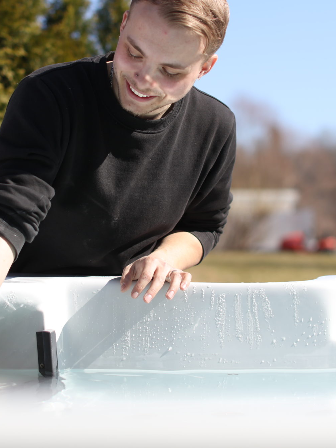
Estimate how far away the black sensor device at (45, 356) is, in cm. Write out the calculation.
Edges: (45, 330), (48, 377)
Actual size ≈ 12.8 cm
Size in the image = √((48 − 45)² + (377 − 330)²) = 47 px
Focal length ≈ 620 px
Distance from the camera = focal length × actual size ÷ size in the image = 620 × 12.8 ÷ 47 = 168.9 cm
